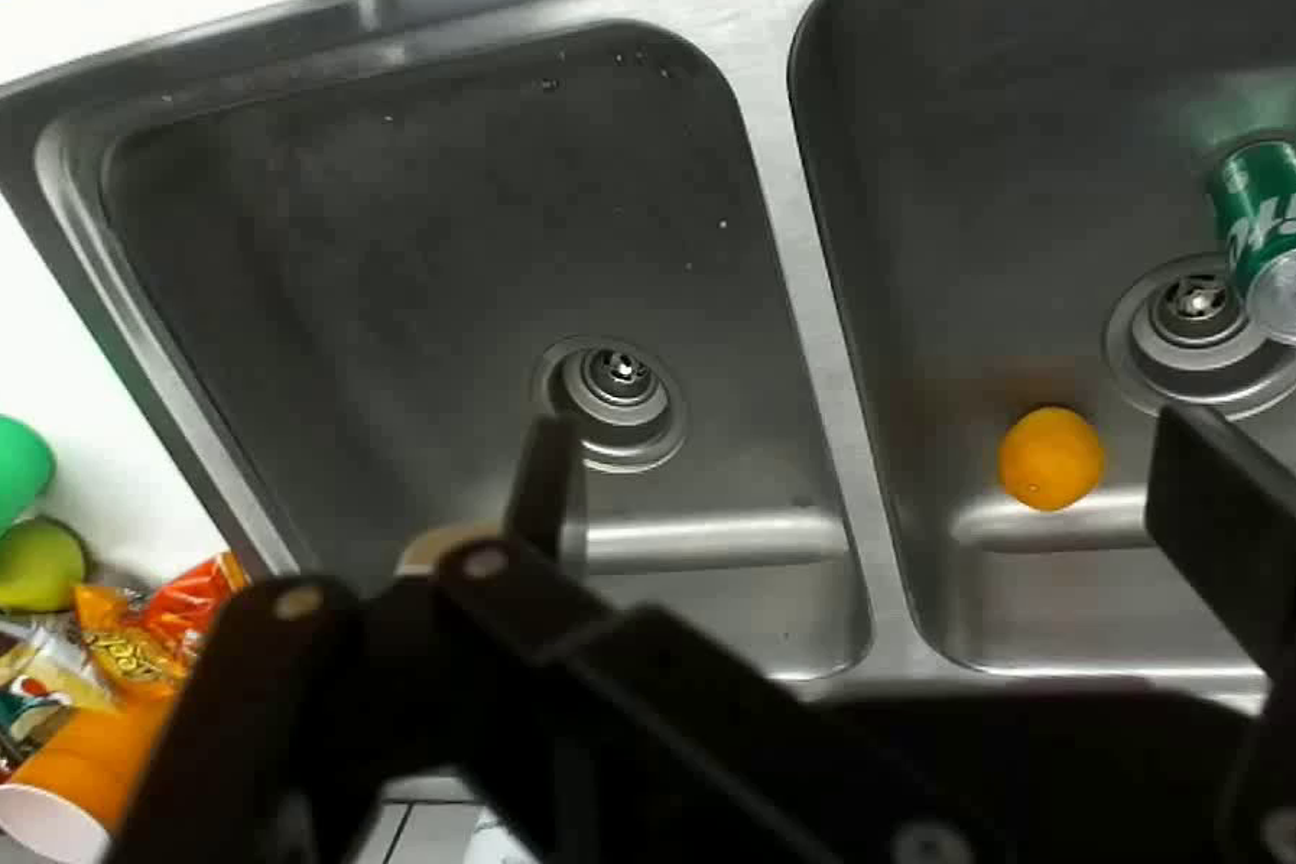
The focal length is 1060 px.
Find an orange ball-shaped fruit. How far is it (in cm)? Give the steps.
Pixel: (1049, 458)
Edges: (1050, 406), (1050, 512)
Size in the image = 512 - 406 = 106 px
True size ≈ 6.1 cm
Distance = focal length * true size / size in the image = 1060 * 6.1 / 106 = 61.0 cm
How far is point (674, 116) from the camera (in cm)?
58.3
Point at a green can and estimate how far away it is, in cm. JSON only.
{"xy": [1275, 201], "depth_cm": 48.2}
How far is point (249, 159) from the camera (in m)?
0.664
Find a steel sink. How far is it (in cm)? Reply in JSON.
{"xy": [811, 299], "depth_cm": 49.7}
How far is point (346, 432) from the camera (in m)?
0.754
